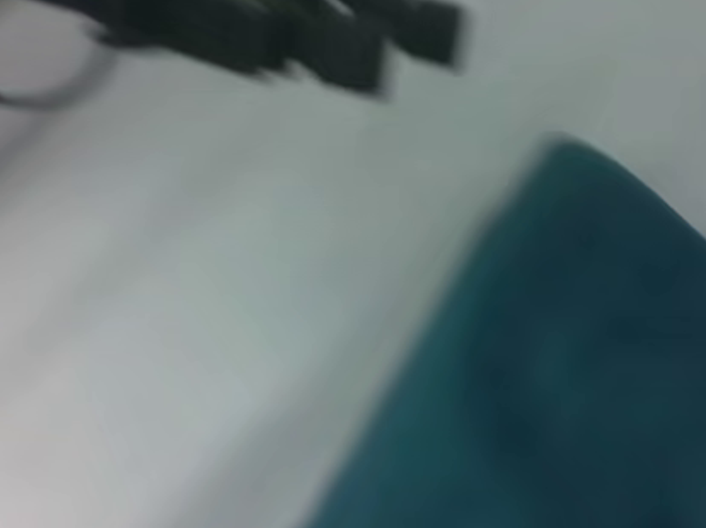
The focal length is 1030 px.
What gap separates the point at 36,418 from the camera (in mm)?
514

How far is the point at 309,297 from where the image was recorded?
0.45m

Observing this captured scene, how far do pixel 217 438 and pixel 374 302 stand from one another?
83 mm

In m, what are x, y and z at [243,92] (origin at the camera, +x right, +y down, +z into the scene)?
(-0.069, -0.108, 0.660)

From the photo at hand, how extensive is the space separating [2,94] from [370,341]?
0.51 meters

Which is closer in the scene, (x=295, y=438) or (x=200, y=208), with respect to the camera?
(x=295, y=438)

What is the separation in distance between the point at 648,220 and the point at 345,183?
18.4cm

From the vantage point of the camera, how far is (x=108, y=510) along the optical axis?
425 millimetres

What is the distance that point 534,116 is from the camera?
44.6cm

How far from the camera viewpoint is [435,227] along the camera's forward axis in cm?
43.1

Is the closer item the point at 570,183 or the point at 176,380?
the point at 570,183

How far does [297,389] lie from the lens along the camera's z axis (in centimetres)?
40.8

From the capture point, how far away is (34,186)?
0.77 metres

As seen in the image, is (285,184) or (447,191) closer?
(447,191)

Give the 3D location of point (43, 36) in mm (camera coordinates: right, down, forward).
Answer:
(-233, -172, 803)

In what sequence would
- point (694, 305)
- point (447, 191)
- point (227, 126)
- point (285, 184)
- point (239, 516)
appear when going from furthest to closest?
point (227, 126)
point (285, 184)
point (447, 191)
point (239, 516)
point (694, 305)

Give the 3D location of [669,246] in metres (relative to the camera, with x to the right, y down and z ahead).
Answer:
(0.105, -0.006, 0.340)

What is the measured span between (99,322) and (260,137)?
13.9cm

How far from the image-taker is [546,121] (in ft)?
1.43

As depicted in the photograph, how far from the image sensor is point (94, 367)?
0.52 meters

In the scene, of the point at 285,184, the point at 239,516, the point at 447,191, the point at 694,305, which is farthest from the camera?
the point at 285,184

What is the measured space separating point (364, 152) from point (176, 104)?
246 millimetres

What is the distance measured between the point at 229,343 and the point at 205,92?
0.28m
